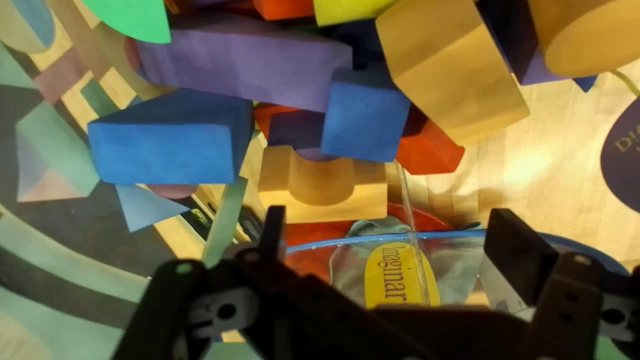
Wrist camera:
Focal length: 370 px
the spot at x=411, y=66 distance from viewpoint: 14.4 cm
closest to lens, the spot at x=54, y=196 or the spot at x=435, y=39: the spot at x=435, y=39
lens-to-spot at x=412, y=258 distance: 32.3 cm
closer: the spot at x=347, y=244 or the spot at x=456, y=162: the spot at x=456, y=162
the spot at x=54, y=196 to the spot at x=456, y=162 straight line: 21.4 cm
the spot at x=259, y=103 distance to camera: 25.4 cm
